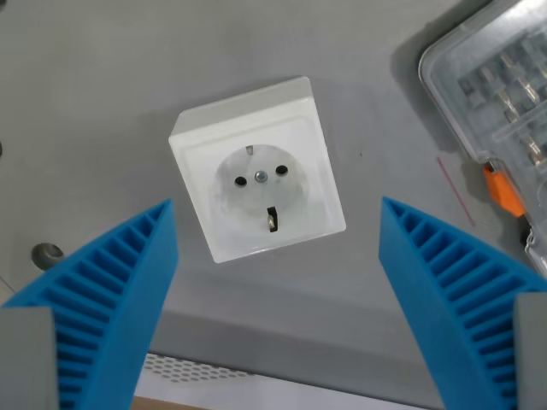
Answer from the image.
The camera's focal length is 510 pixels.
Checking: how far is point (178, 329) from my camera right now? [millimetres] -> 300 mm
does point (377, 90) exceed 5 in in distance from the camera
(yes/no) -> yes
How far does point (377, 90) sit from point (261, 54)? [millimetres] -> 57 mm
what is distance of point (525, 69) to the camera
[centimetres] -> 22.8 cm
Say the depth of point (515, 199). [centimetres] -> 24.9 cm
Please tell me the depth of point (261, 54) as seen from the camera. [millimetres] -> 239 mm
